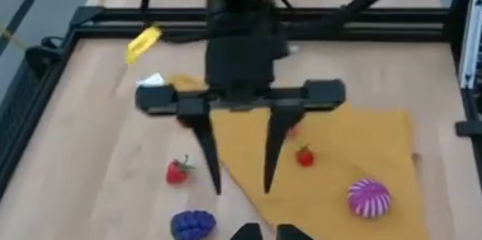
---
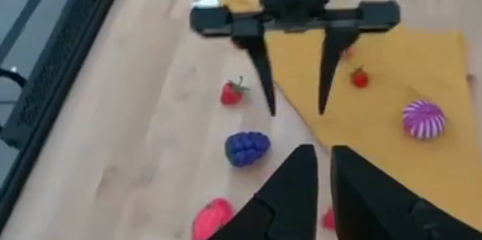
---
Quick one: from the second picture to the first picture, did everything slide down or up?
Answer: down
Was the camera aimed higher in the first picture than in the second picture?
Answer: yes
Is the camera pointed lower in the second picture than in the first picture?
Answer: yes
